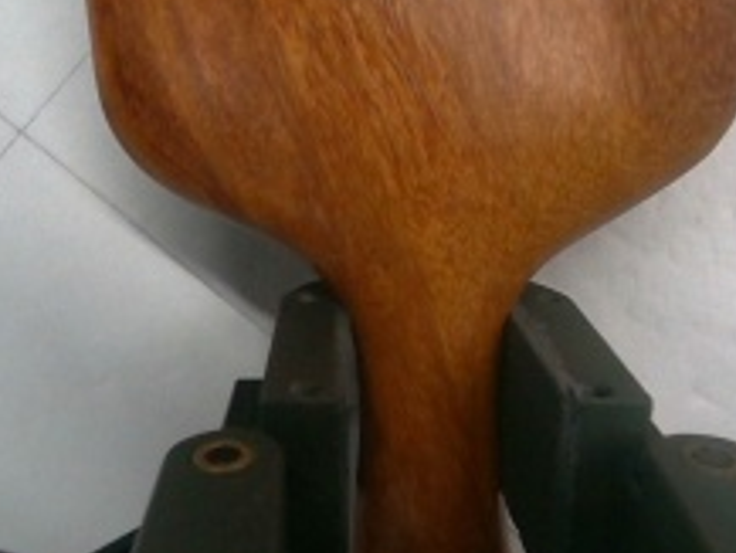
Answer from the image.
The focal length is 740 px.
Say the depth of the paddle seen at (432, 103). 83 mm
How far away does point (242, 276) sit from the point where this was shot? 119 mm
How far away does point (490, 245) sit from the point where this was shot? 85 mm
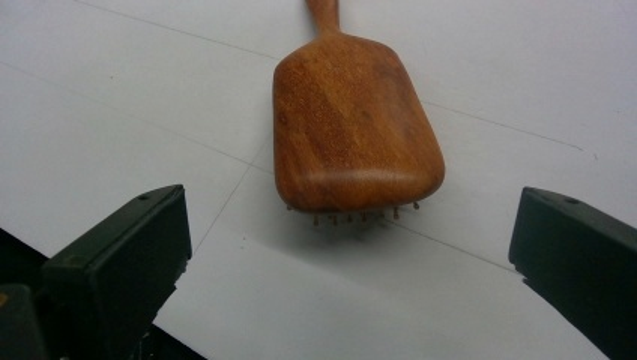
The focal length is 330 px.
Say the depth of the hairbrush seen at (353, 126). 163 mm
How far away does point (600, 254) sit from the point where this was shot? 67 mm
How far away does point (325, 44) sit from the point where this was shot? 209 mm
